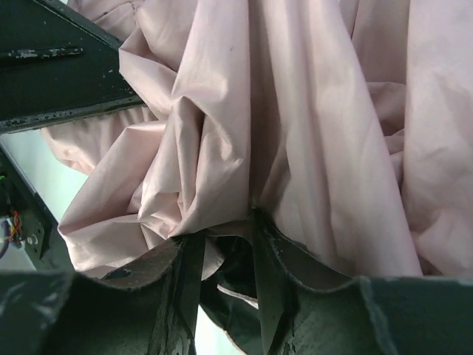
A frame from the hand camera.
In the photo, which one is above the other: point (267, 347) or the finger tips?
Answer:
the finger tips
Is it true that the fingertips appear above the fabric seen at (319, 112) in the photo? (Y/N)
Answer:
N
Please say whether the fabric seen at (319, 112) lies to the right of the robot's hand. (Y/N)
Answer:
Y
